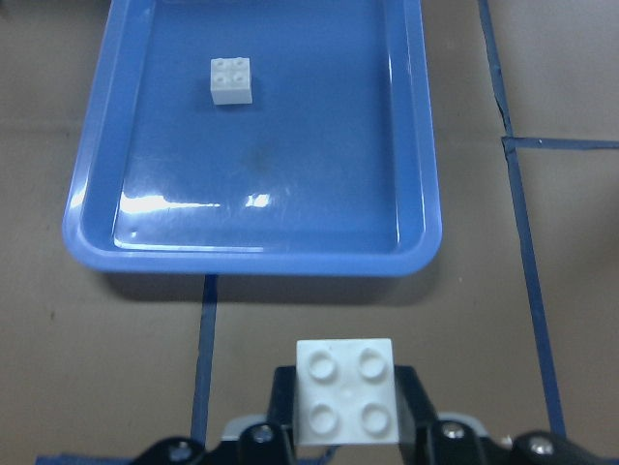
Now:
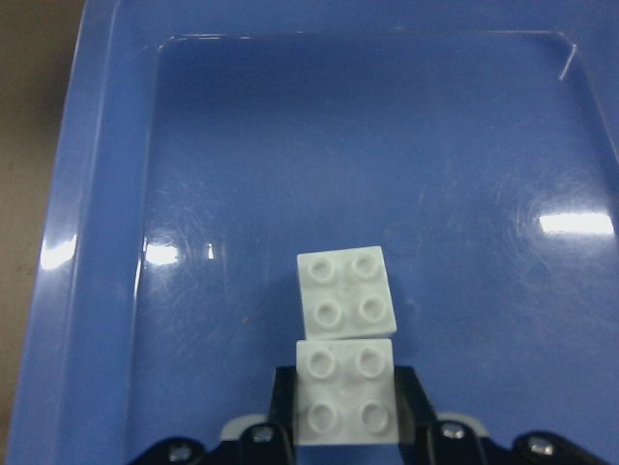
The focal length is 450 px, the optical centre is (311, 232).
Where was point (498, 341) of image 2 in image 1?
[302, 108]
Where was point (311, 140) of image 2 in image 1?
[231, 21]
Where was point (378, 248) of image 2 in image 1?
[248, 59]
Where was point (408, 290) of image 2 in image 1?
[266, 86]
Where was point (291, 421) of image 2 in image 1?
on the gripper
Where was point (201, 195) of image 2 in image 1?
[174, 42]
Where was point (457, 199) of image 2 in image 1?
[298, 50]
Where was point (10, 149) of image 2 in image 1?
[84, 18]
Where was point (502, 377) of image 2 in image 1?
[301, 121]
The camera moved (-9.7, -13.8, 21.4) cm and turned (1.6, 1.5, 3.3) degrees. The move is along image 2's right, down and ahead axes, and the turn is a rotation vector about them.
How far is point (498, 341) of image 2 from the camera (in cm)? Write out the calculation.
In image 1: (302, 108)
Lens distortion: small
Without the rotation = (302, 108) rotated by (-1.6, -1.5, -3.3) degrees = (284, 122)
Parallax in y = 122 − 341 = -219 px
Pixels from centre = 122 − 232 = -110 px
Depth = (focal length × move down − pixels from centre × move ahead) / parallax = (450 × (-13.8) − (-110) × 21.4) / (-219) = (-6210 − (-2354)) / (-219) = -3856 / (-219) = 17.6 cm
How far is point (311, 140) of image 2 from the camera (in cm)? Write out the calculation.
In image 1: (231, 21)
Lens distortion: small
Without the rotation = (231, 21) rotated by (-1.6, -1.5, -3.3) degrees = (208, 40)
Parallax in x = 208 − 311 = -103 px
Pixels from centre = 208 − 311 = -103 px
Depth = (focal length × move right − pixels from centre × move ahead) / parallax = (450 × (-9.7) − (-103) × 21.4) / (-103) = (-4365 − (-2204.2)) / (-103) = -2160.8 / (-103) = 21.0 cm
